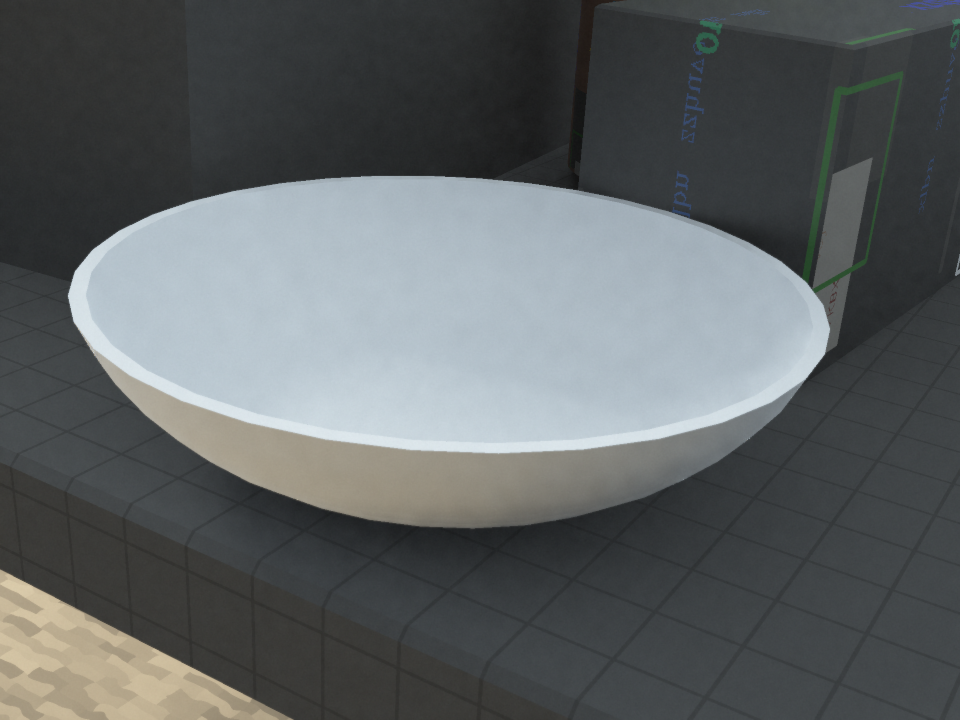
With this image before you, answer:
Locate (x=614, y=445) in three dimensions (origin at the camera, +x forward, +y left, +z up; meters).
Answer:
(0.178, -0.019, -0.012)

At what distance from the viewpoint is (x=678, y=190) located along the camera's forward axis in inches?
11.11

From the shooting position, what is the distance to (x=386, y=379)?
26.4cm

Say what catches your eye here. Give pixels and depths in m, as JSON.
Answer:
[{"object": "bowl", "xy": [447, 343], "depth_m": 0.284}]

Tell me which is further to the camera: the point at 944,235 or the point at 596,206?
the point at 944,235

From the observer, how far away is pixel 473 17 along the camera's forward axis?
1.272ft

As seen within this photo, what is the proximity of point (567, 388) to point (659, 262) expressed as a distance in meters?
0.04

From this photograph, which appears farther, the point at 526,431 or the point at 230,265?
the point at 230,265

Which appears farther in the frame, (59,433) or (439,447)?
(59,433)

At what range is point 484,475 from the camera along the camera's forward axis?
0.18 meters

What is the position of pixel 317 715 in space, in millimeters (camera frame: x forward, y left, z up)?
(208, 27, -60)

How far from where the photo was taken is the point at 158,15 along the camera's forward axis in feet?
0.90

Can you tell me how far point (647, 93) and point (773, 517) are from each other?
0.344 ft

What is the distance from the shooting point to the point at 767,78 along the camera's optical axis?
0.856 feet

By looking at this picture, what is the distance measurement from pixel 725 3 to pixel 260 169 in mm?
121

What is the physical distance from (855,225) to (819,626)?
4.43 inches

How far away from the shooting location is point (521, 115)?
43.6 centimetres

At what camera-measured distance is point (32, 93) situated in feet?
0.99
